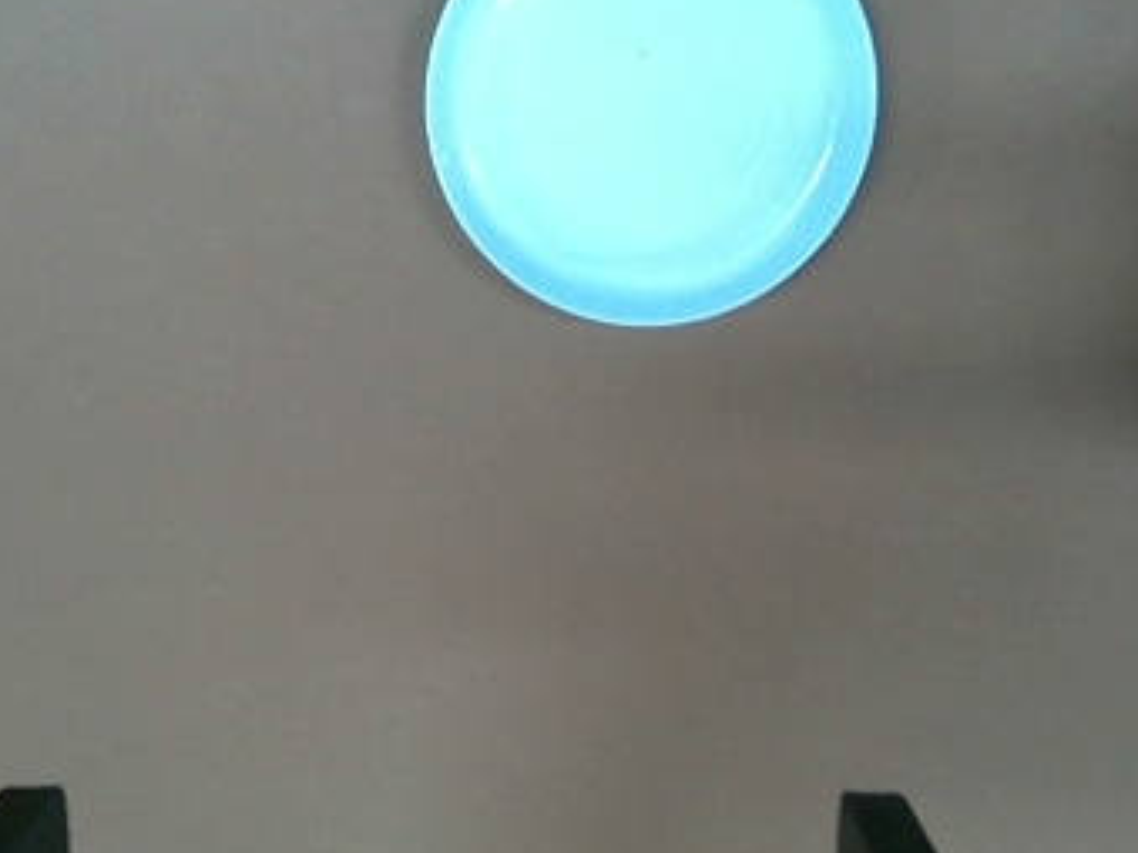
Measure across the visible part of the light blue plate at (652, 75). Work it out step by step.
True span ~ 18.7 cm
Edges: (428, 95), (877, 95)
Apparent span = 877 - 428 = 449 px
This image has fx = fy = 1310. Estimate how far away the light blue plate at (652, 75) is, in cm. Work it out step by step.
Depth = focal length * true span / apparent span = 1310 * 18.7 / 449 = 54.6 cm
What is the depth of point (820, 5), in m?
0.532
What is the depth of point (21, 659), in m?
0.640
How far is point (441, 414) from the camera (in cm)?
59.7
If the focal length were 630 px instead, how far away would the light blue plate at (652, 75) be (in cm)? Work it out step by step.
Depth = focal length * true span / apparent span = 630 * 18.7 / 449 = 26.2 cm
